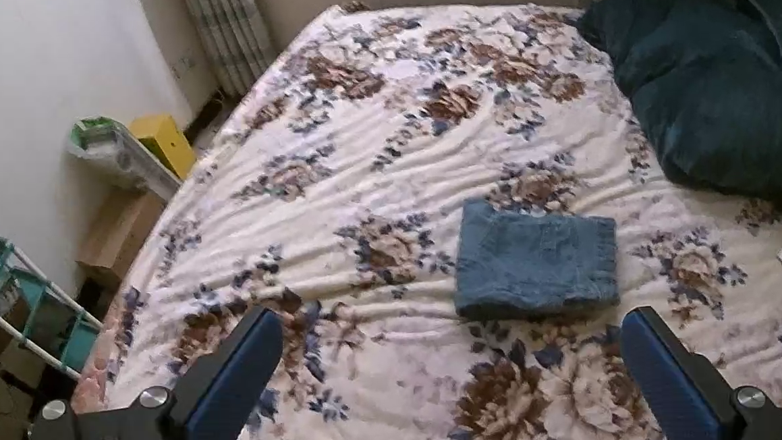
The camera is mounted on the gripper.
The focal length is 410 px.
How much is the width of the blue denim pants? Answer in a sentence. The width across the blue denim pants works out to 28.3 centimeters.
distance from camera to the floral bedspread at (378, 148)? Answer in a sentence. Along the camera's viewing axis, the floral bedspread is 97.5 centimeters out.
